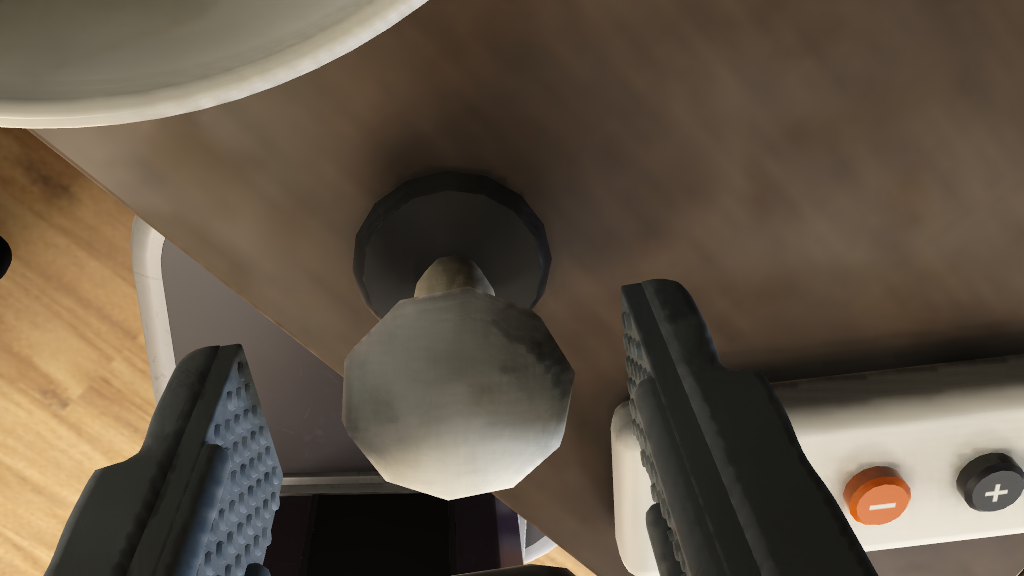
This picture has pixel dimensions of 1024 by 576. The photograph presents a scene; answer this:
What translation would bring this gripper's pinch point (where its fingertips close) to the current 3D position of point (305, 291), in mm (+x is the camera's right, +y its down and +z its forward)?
(-32, -15, 40)

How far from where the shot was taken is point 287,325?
20.1 centimetres

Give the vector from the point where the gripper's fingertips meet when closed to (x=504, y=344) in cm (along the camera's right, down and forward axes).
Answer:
(1.0, -0.8, -1.5)

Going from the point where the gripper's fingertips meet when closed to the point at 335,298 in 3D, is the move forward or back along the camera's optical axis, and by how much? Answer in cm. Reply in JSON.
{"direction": "forward", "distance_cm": 4.2}

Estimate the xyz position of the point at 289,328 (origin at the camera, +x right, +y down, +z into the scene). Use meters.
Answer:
(-0.048, 0.009, 0.201)

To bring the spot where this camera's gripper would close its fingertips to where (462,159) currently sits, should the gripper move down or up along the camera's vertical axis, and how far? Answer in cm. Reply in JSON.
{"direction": "up", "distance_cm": 4.2}

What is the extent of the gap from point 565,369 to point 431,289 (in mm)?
34

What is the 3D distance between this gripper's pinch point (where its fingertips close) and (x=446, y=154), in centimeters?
5.1

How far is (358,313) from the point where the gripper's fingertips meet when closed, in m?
0.05

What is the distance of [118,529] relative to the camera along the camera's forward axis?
0.366 feet

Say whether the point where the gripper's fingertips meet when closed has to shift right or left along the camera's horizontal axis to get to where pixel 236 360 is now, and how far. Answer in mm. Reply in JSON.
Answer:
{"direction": "left", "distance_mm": 32}

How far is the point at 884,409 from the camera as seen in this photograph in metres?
0.20

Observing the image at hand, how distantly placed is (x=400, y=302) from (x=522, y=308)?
0.063 feet

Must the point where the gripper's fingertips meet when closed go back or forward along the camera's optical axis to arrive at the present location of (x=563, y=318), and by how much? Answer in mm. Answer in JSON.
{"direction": "forward", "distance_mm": 48}

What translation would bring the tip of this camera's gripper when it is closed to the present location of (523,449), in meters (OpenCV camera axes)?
(0.013, 0.009, -0.010)

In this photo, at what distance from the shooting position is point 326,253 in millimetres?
194

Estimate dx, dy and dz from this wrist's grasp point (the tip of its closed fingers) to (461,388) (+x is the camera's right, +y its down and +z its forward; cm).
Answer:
(0.4, -0.1, -1.7)

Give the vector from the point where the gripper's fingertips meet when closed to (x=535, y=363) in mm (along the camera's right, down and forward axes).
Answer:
(15, -4, -13)

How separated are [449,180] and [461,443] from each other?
6.1cm

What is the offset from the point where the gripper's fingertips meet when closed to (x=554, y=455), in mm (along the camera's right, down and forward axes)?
(21, 24, 65)
